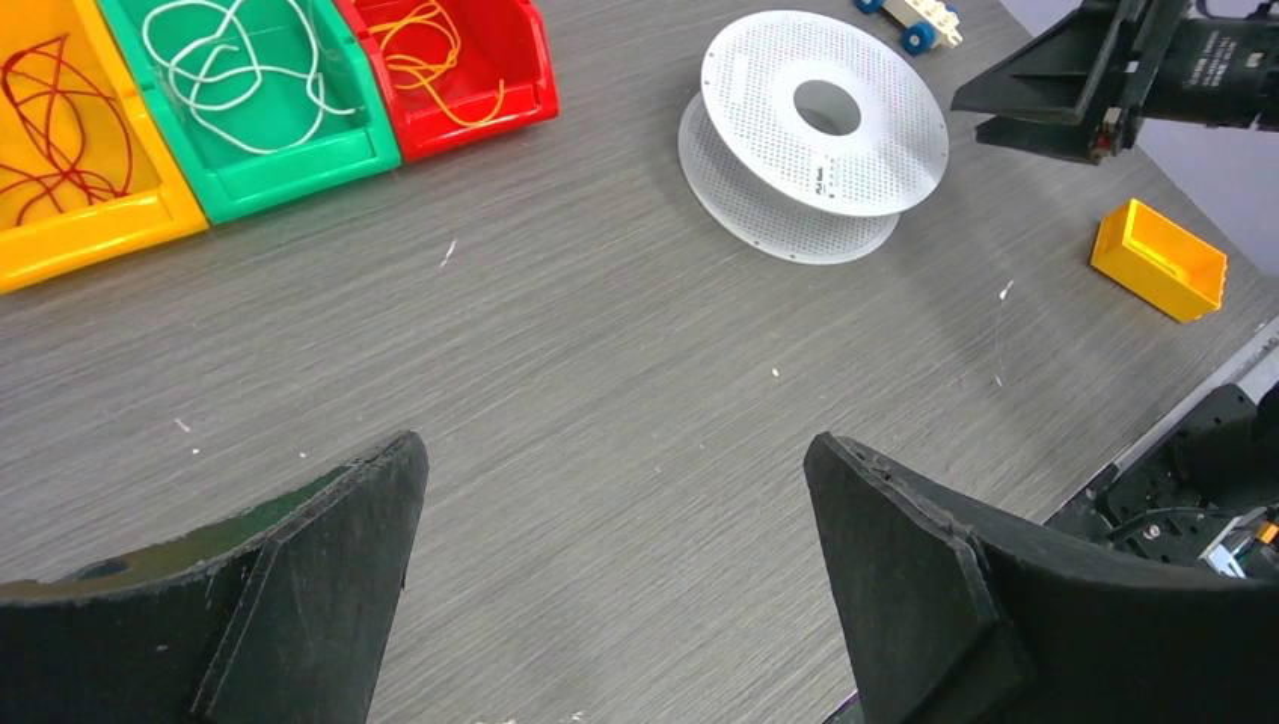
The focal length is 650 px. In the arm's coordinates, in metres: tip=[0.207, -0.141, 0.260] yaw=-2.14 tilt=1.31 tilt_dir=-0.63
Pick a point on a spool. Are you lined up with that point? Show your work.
Spool: pixel (815, 142)
Spot straight below the gripper: (543, 576)
Offset right in the image ~ 0.173 m
Offset up in the image ~ 0.295 m
Image right, in the arm's axes = (cos(yaw), sin(yaw)) = (cos(-2.14), sin(-2.14)) = (-0.539, -0.842)
Image up, in the arm's axes = (-sin(yaw), cos(yaw)) = (0.842, -0.539)
Move = offset right * image right + offset up * image up = 0.173 * (-0.539, -0.842) + 0.295 * (0.842, -0.539) = (0.155, -0.305) m
Target = tip + move = (0.207, -0.141) + (0.155, -0.305) = (0.362, -0.446) m
Length of the move = sqrt(0.155**2 + (-0.305)**2) = 0.342 m
Lined up (within 0.02 m)? 0.342 >= 0.02, so no
